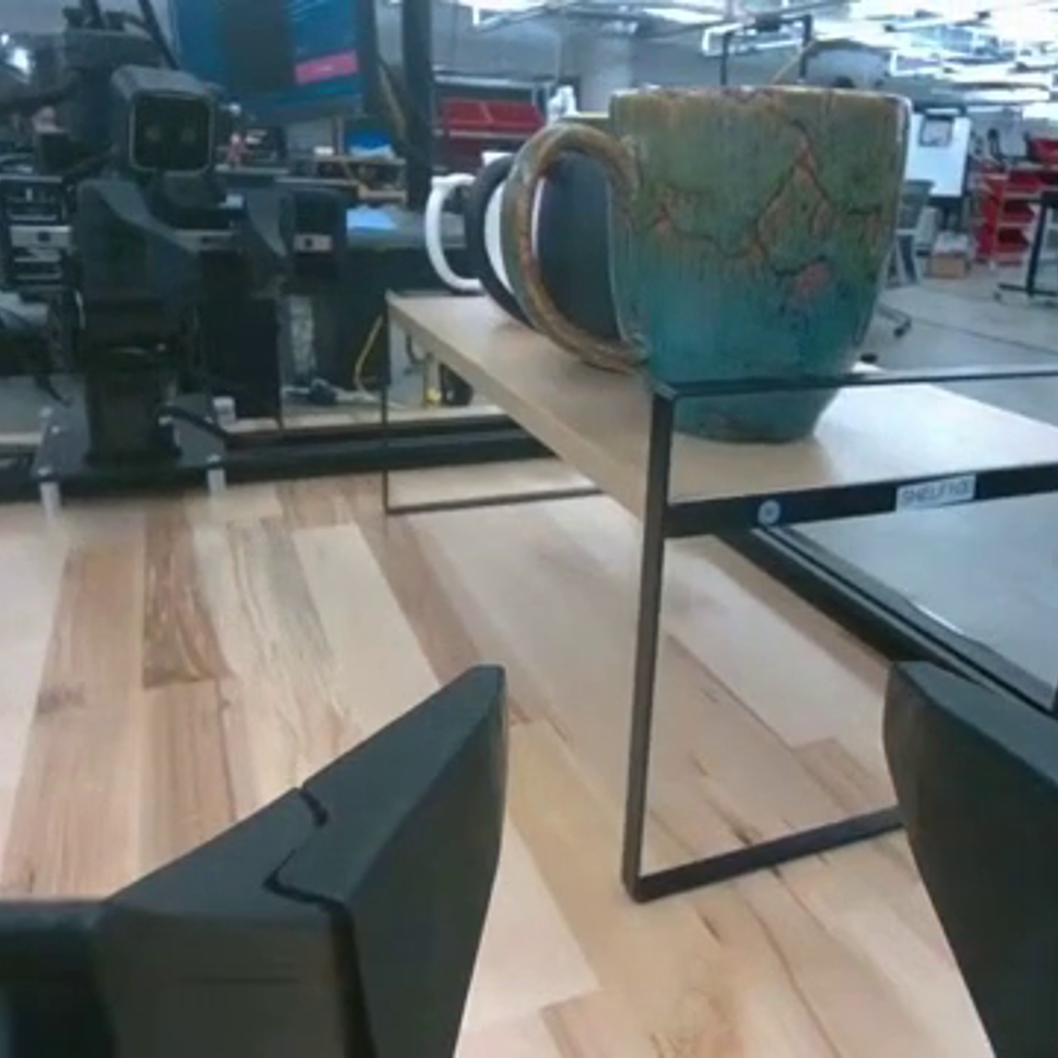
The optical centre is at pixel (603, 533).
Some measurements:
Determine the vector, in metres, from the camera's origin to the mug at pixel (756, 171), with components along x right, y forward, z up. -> (0.046, 0.289, 0.110)
